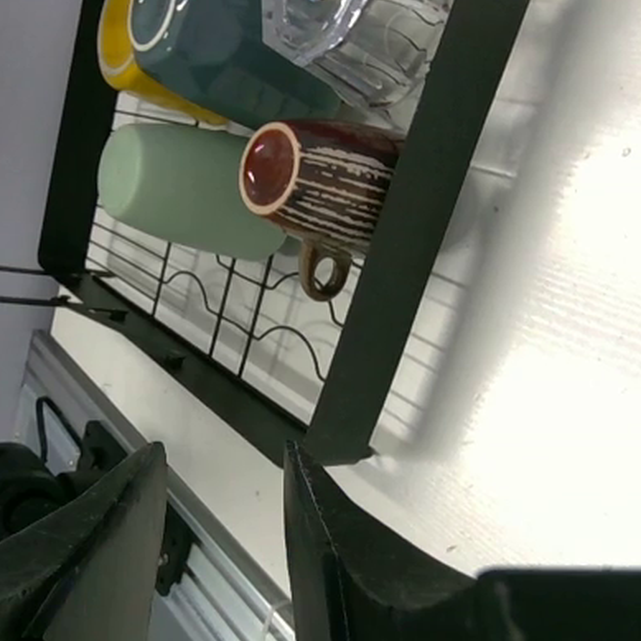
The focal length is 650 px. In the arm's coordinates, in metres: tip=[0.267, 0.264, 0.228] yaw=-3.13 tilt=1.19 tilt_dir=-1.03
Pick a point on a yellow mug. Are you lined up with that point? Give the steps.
Yellow mug: pixel (121, 71)
Spot straight below the gripper: (623, 437)
Gap right in the picture ≈ -0.237 m
Gap up in the picture ≈ 0.225 m
Picture right, in the arm's axes = (cos(yaw), sin(yaw)) = (cos(-3.13), sin(-3.13)) = (-1.000, -0.012)
Picture up, in the arm's axes = (-sin(yaw), cos(yaw)) = (0.012, -1.000)
Move = gap right · picture right + gap up · picture up = -0.237 · (-1.000, -0.012) + 0.225 · (0.012, -1.000) = (0.240, -0.222) m
New position = tip + move = (0.267, 0.264) + (0.240, -0.222) = (0.507, 0.042) m
Length of the move = √(0.240² + (-0.222)²) = 0.327 m
Lined up (within 0.02 m)? 0.327 ≥ 0.02, so no
